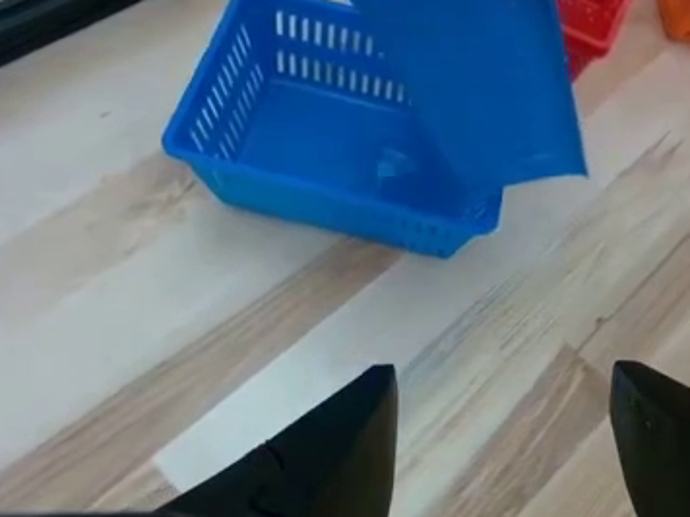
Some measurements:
Operator: Tell me if the spot at (303, 213) is nearer to the camera than 70 cm. Write 1 for yes and 0 for no.
Robot: 1
Operator: Please report the distance between the lens and the blue basket @ (470, 45).
Robot: The depth is 21.5 cm.
Operator: how far is it the blue basket @ (470, 45) to the spot at (597, 366)
Robot: It's about 18.7 cm.
Operator: How far is the spot at (303, 51) from where the picture was taken?
Robot: 35.9 cm from the camera.
Operator: From where this photo was taken, how far away is the spot at (74, 388)?
Robot: Looks like 30.6 cm.
